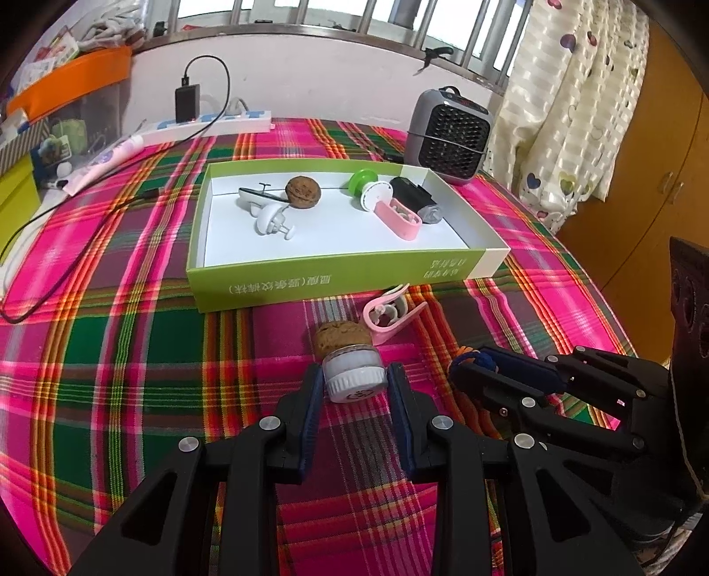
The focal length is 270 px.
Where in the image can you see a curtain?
[576, 101]

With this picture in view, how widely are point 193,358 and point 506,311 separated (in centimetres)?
23.3

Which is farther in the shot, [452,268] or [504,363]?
[452,268]

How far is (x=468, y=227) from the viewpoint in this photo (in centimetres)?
24.7

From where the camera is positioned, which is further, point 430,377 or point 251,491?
point 430,377

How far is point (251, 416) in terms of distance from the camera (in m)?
0.12

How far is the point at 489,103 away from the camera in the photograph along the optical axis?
544 millimetres

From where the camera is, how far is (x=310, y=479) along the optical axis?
10.5cm

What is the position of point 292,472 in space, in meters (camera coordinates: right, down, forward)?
(-0.017, 0.048, 0.064)

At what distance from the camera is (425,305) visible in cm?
17.2

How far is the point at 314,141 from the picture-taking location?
0.37 metres

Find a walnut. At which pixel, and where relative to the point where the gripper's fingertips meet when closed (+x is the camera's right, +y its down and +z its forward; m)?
(342, 337), offset (-0.005, -0.018, -0.003)

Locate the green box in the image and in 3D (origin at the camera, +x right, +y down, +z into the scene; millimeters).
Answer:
(310,278), at (-25, -13, 154)

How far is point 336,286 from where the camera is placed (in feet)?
0.55

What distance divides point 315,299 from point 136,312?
122 mm

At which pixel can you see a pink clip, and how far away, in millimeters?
[390,315], 167 millimeters

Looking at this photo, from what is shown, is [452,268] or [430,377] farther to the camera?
[452,268]

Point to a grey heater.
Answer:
(448, 134)

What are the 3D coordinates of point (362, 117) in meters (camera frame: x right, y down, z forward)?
(0.019, -0.432, 0.536)

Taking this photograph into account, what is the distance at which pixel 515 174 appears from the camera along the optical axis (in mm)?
659

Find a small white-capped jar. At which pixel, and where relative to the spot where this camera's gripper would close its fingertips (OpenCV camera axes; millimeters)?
[353, 375], offset (0, -5, -23)

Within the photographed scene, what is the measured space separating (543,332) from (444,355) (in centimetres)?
12.0

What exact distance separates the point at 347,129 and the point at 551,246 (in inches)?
16.73
